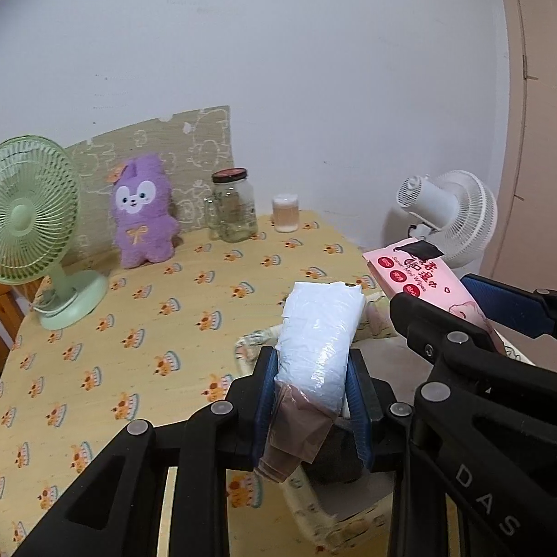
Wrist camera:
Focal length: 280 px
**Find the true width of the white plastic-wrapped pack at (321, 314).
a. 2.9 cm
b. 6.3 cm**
a

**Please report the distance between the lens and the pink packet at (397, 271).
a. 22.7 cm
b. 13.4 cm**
b

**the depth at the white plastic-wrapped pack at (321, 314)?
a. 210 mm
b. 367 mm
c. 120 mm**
c

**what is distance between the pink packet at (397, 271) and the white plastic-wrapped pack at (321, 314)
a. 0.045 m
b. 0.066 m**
a

